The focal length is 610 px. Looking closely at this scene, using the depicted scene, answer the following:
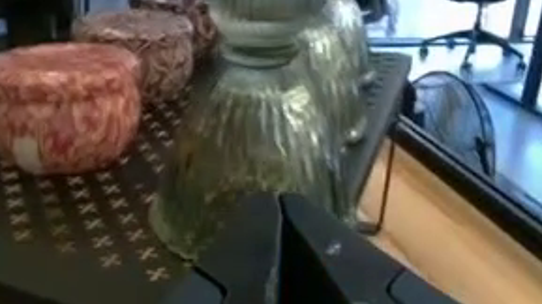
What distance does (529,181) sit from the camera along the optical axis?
2.607 metres

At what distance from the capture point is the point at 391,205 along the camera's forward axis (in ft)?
1.640

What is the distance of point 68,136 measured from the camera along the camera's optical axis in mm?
219

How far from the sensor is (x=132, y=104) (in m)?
0.240

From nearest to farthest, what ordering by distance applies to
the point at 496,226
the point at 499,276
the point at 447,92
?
the point at 499,276, the point at 496,226, the point at 447,92

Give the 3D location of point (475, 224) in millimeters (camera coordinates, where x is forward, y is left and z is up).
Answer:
(486, -157, -55)

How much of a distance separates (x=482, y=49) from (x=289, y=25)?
4463 mm

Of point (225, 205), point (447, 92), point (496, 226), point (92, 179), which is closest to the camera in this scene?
point (225, 205)

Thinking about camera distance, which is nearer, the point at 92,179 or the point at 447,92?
the point at 92,179

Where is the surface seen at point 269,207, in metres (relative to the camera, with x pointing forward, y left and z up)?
(0.099, 0.000, -0.009)

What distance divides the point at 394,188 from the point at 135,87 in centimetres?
33.1

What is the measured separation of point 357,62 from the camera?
0.919 feet

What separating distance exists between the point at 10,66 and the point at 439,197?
0.388 metres

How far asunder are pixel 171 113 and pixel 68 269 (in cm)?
12.8

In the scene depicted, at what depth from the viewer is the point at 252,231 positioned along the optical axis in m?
0.087

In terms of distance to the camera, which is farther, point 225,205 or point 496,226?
point 496,226

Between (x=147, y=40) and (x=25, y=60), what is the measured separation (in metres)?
0.068

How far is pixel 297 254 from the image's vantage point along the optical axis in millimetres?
86

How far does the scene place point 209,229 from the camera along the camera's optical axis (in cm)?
18.2

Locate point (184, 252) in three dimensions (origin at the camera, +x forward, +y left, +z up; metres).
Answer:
(0.186, 0.026, -0.030)

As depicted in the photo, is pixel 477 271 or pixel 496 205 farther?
pixel 496 205

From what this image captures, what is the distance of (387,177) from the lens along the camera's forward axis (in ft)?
1.757
